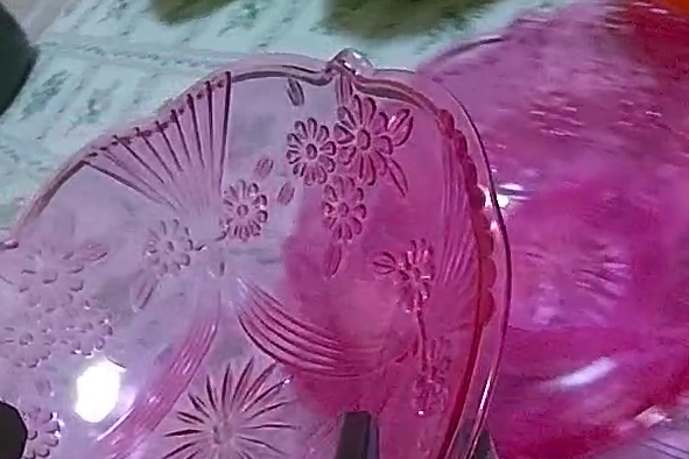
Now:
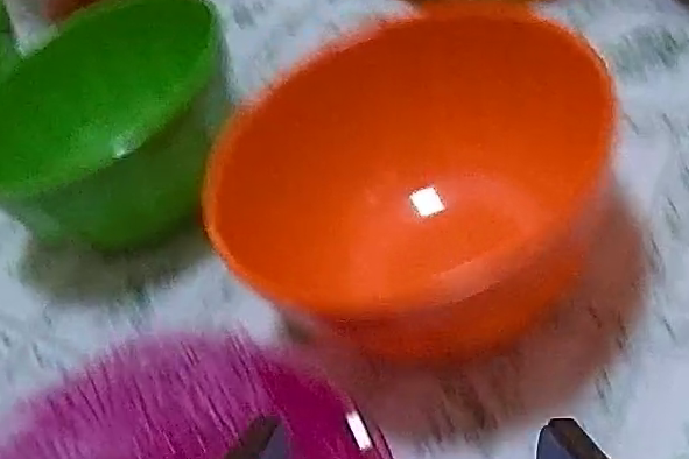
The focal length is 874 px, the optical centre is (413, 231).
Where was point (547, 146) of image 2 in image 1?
out of view
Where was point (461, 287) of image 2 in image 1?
out of view
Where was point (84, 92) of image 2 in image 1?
out of view
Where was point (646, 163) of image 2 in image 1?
out of view
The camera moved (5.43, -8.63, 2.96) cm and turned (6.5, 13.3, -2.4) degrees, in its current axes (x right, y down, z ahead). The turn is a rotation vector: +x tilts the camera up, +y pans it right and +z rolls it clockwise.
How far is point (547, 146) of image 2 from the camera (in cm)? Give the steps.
Same point in image 1: out of view, so can't triangulate
Depth by eye ~ 34.1 cm
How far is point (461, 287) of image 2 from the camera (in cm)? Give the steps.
Same point in image 1: out of view, so can't triangulate
Depth by eye ~ 25.6 cm
